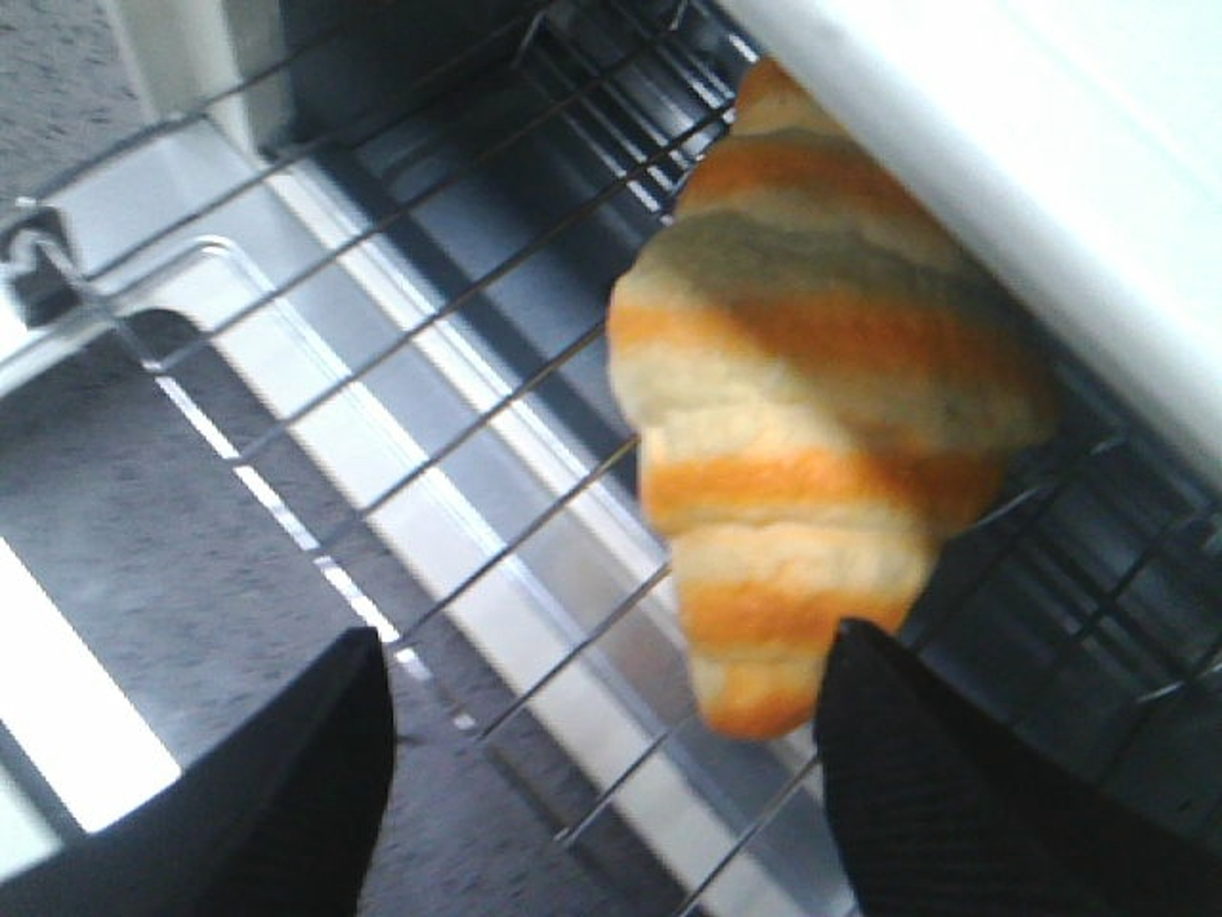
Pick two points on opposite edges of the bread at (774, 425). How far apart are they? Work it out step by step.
Physical size ~ 7.9 cm
Opposite edges: (622, 277), (929, 575)
Size in pixels = sqrt((929 - 622)**2 + (575 - 277)**2) = 428 px
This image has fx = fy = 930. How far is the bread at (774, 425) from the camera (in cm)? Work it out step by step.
Depth = focal length * physical size / size in pixels = 930 * 7.9 / 428 = 17.2 cm
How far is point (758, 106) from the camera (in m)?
0.182
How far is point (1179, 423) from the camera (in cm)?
8.5
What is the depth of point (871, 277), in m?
0.168
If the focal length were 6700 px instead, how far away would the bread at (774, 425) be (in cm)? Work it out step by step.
Depth = focal length * physical size / size in pixels = 6700 * 7.9 / 428 = 123.7 cm
